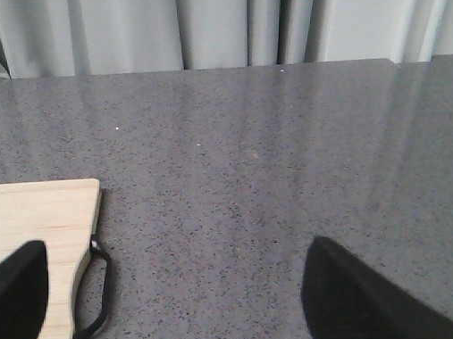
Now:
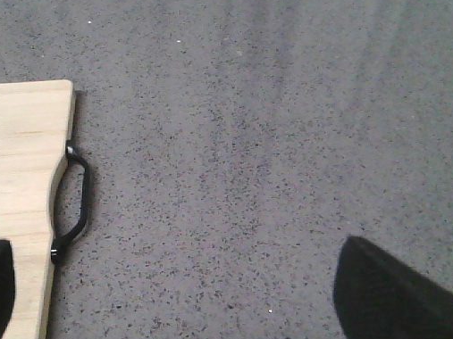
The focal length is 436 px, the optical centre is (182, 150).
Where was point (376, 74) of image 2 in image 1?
[389, 176]
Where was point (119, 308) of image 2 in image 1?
out of view
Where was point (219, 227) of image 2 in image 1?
[240, 325]
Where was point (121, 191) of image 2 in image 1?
[142, 286]
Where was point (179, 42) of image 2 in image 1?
[199, 145]
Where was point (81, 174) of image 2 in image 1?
[103, 268]
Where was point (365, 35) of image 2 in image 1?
[375, 140]
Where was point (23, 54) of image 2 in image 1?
[55, 156]
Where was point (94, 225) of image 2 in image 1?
[114, 320]
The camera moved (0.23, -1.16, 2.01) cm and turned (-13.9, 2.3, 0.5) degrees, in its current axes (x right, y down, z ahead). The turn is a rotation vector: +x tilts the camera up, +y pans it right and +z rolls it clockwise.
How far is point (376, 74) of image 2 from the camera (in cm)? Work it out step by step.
Match in image 1: (389, 176)
Lens distortion: small
With the camera's turn undone = (389, 176) rotated by (13.9, -2.3, -0.5) degrees = (371, 68)
Parallax in y = 68 - 74 = -6 px, too small to triangulate
Depth by eye ≈ 46.8 cm
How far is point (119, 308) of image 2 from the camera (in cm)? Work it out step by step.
Match in image 1: out of view, so can't triangulate
Depth by eye ≈ 29.5 cm
